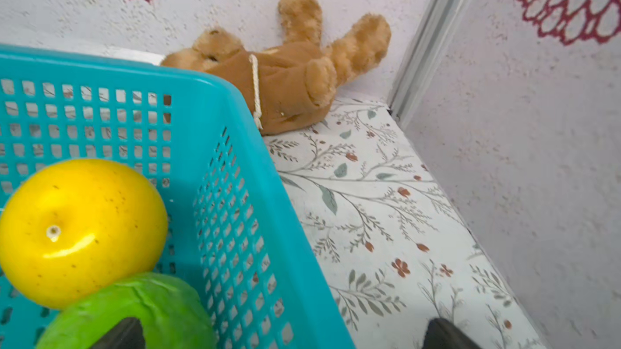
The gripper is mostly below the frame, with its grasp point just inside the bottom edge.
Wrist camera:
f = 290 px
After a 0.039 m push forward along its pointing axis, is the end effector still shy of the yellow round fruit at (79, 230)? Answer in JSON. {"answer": true}
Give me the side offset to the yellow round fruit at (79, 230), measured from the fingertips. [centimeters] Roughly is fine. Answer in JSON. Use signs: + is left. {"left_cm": 12}
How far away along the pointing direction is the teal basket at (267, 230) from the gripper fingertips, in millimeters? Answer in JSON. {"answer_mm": 55}
